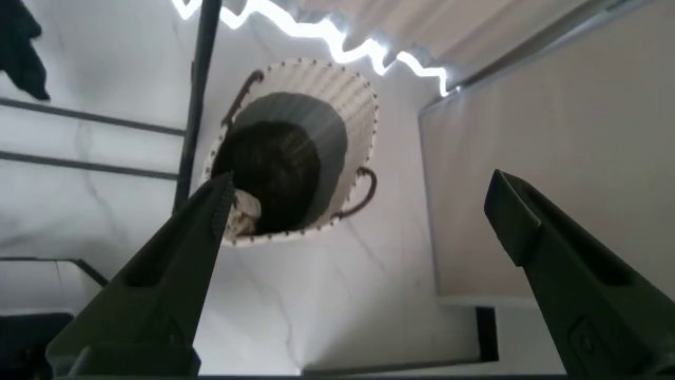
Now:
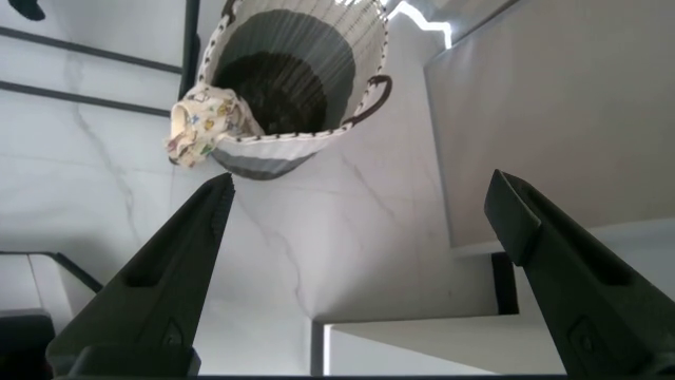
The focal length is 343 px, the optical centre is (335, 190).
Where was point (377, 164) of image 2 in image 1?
[368, 215]
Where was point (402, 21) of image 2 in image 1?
[399, 68]
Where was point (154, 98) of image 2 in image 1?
[158, 162]
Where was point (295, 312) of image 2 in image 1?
[286, 363]
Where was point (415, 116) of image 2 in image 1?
[407, 165]
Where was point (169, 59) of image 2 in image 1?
[170, 121]
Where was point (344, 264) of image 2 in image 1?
[333, 315]
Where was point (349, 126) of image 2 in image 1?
[336, 222]
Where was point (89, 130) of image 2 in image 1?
[97, 195]
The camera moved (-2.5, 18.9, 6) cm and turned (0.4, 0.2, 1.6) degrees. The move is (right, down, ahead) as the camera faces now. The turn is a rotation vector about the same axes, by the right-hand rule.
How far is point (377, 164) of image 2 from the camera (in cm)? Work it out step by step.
Same point in image 1: (368, 215)
Lens distortion: small
With the camera's turn undone = (368, 215) rotated by (-0.4, -0.2, -1.6) degrees = (368, 216)
Parallax in y = 216 − 164 = 52 px
Pixels from centre = 216 − 190 = 26 px
Depth = (focal length × move down − pixels from centre × move ahead) / parallax = (343 × 18.9 − 26 × 6) / 52 = (6482.7 − 156) / 52 = 6326.7 / 52 = 121.7 cm
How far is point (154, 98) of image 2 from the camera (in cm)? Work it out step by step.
Same point in image 1: (158, 162)
Lens distortion: small
With the camera's turn undone = (158, 162) rotated by (-0.4, -0.2, -1.6) degrees = (156, 169)
Parallax in y = 169 − 98 = 71 px
Pixels from centre = 169 − 190 = -21 px
Depth = (focal length × move down − pixels from centre × move ahead) / parallax = (343 × 18.9 − (-21) × 6) / 71 = (6482.7 − (-126)) / 71 = 6608.7 / 71 = 93.1 cm
